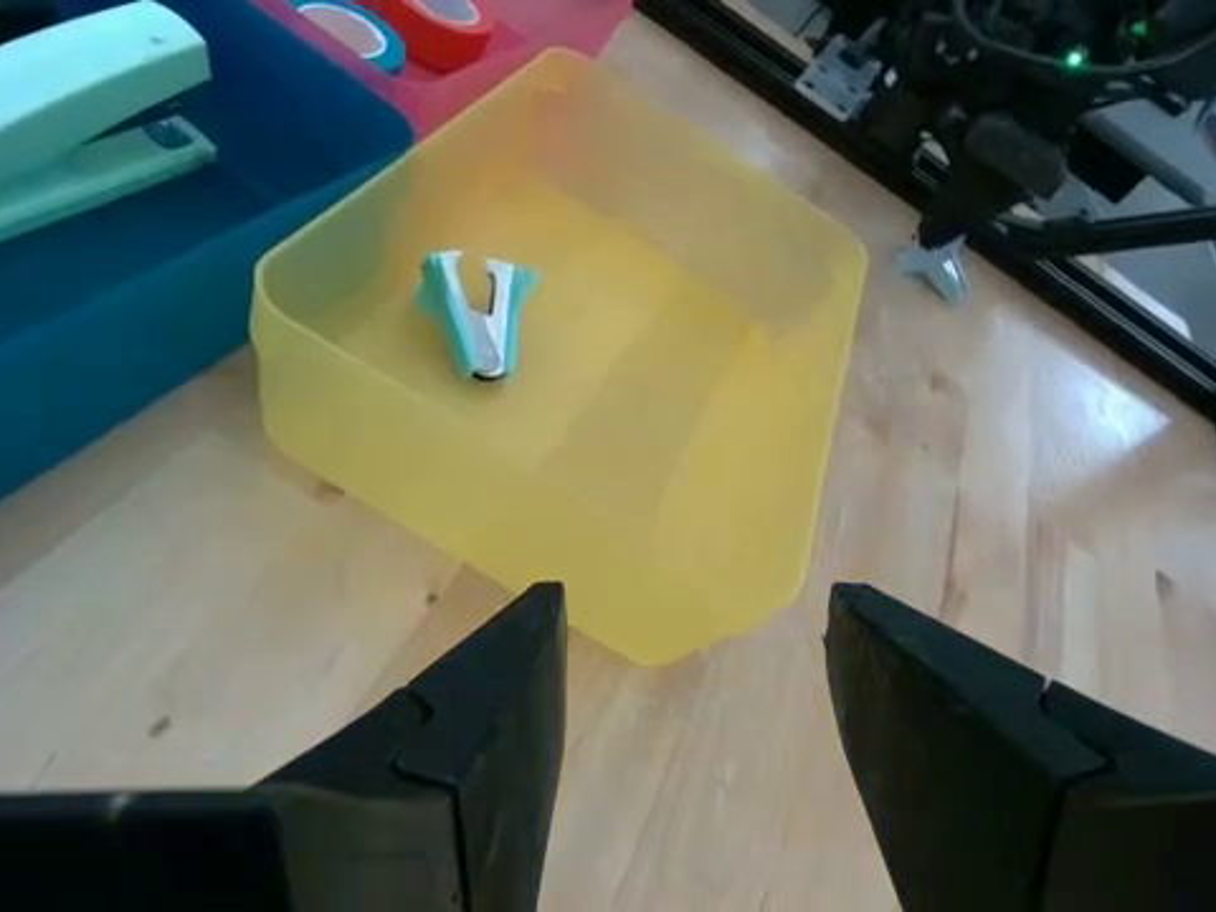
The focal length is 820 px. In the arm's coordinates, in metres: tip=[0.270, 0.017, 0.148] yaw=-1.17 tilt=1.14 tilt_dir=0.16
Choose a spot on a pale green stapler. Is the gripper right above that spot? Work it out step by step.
Pale green stapler: at (21, 122)
Where the gripper would land: (384, 895)
Offset right in the image ~ -0.165 m
Offset up in the image ~ 0.194 m
Image right, in the arm's axes = (cos(yaw), sin(yaw)) = (cos(-1.17), sin(-1.17)) = (0.390, -0.921)
Image up, in the arm's axes = (-sin(yaw), cos(yaw)) = (0.921, 0.390)
Move = offset right * image right + offset up * image up = -0.165 * (0.390, -0.921) + 0.194 * (0.921, 0.390) = (0.114, 0.228) m
New position = tip + move = (0.270, 0.017) + (0.114, 0.228) = (0.384, 0.245) m
Distance to move = sqrt(0.114**2 + 0.228**2) = 0.255 m
Lined up (within 0.02 m)? 0.255 >= 0.02, so no
